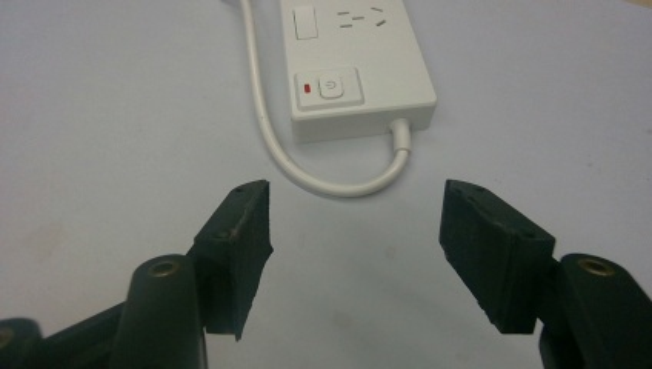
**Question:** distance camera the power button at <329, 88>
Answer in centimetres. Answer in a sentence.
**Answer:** The depth is 19.3 centimeters.

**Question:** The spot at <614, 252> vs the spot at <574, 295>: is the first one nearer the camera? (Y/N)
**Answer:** N

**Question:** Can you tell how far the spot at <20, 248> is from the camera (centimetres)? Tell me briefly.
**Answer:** 18.0 centimeters from the camera.

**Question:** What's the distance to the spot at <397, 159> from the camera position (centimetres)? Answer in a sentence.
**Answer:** The spot at <397, 159> sits about 19.1 centimeters away.

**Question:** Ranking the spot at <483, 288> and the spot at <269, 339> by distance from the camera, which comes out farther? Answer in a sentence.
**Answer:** The spot at <269, 339> lies farther out.

